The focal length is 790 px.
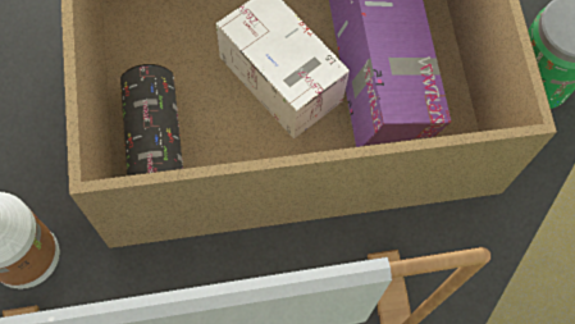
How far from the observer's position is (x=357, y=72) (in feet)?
2.62

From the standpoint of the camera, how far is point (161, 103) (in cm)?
78.6

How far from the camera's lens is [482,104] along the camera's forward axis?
2.676 feet

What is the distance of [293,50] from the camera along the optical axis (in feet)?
2.56

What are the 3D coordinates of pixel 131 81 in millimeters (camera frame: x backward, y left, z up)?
(-792, 153, 80)

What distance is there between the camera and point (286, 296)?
44.5cm

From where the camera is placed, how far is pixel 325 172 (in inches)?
26.33

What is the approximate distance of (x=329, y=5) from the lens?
0.89m

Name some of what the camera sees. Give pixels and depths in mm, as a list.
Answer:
- box (384, 42): 777 mm
- jar (567, 44): 740 mm
- can (150, 119): 775 mm
- bottle (5, 240): 673 mm

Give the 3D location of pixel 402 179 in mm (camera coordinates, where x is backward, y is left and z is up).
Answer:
(-721, -106, -16)

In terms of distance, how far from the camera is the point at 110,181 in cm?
63.3
